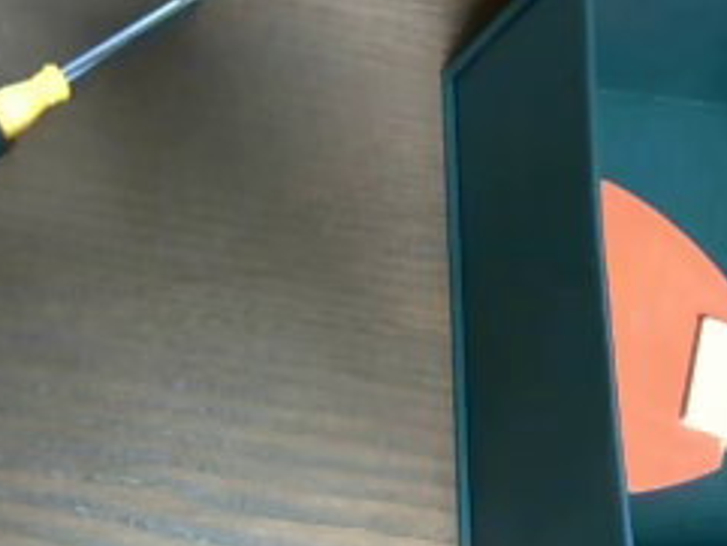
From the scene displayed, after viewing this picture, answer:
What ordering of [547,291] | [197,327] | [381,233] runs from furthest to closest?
1. [381,233]
2. [197,327]
3. [547,291]

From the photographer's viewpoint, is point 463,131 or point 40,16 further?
point 463,131

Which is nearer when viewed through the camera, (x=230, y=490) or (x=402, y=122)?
(x=230, y=490)

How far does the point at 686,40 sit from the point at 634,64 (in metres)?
0.019

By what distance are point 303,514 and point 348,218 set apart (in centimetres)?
8.8

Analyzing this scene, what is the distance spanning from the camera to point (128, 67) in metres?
0.283

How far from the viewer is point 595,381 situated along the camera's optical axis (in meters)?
0.229

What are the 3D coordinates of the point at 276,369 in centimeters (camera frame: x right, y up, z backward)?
(-2.6, -2.8, -27.9)

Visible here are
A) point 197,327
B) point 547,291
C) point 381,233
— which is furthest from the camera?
point 381,233

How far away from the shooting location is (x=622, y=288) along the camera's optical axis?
306 millimetres

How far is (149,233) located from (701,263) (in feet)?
0.565

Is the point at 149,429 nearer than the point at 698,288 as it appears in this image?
Yes

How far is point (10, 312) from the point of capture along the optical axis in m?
0.257

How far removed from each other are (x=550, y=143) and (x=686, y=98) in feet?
0.360

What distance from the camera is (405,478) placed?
0.935 feet

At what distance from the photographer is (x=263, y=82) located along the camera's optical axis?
0.297 metres

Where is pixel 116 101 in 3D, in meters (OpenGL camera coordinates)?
(-0.071, 0.049, -0.280)

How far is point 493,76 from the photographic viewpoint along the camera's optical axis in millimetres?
285

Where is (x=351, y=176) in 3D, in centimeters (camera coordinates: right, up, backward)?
(-0.4, 2.9, -30.0)

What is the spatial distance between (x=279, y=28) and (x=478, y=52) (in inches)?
2.36

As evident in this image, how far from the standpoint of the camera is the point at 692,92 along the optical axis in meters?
0.337

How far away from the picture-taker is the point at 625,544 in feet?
0.704

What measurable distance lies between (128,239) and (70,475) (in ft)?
0.220
